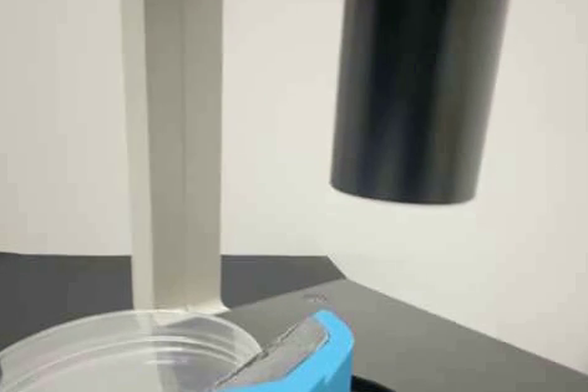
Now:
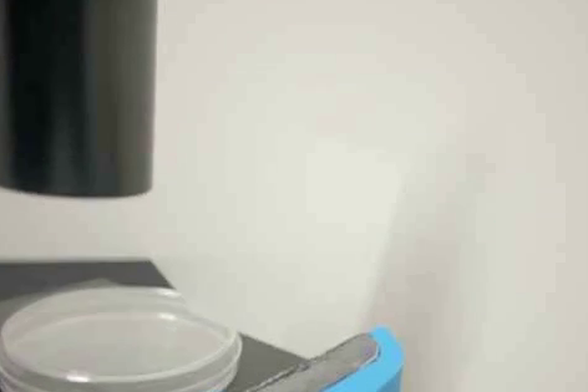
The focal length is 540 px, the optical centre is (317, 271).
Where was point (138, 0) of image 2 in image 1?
out of view
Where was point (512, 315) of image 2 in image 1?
out of view
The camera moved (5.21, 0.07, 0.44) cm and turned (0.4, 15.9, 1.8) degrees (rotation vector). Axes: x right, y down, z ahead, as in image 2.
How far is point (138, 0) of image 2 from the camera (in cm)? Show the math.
Match in image 1: out of view, so can't triangulate
Depth ≈ 15.0 cm
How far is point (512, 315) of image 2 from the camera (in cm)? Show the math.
Match in image 1: out of view, so can't triangulate
Depth ≈ 32.1 cm
